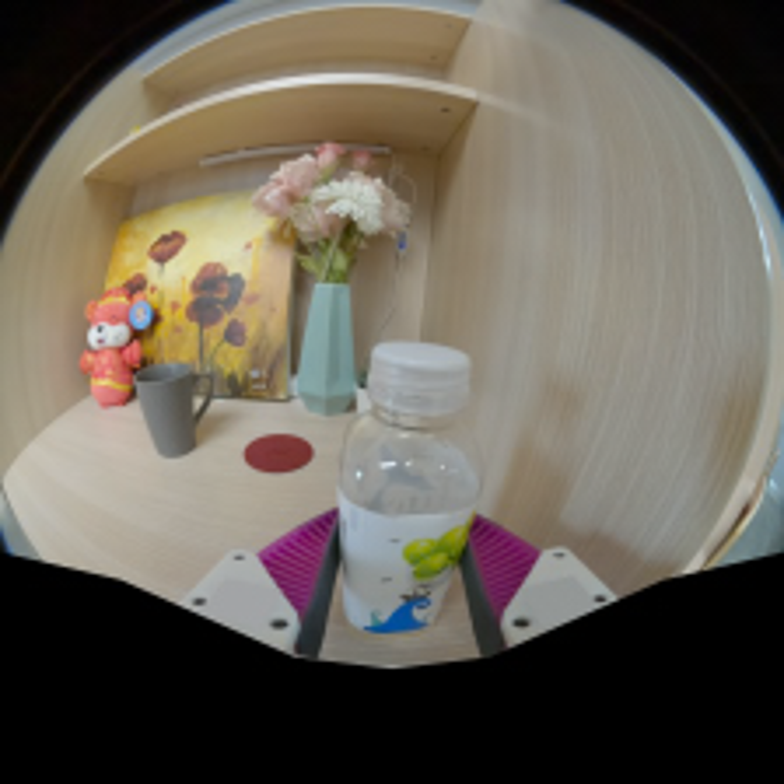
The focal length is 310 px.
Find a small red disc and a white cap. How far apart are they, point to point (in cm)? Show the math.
Small red disc: at (271, 453), depth ≈ 35.6 cm
White cap: at (421, 379), depth ≈ 10.1 cm
Offset in the image plane ≈ 18.0 cm
Depth offset = 35.6 - 10.1 = 25.5 cm
Total distance = sqrt(offset in the image plane^2 + depth offset^2) = sqrt(18.0^2 + 25.5^2) = 31.2 cm
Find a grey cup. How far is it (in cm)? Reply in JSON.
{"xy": [166, 393], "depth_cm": 27.4}
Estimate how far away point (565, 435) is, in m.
0.164
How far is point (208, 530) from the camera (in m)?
0.219
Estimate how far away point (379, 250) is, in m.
0.547
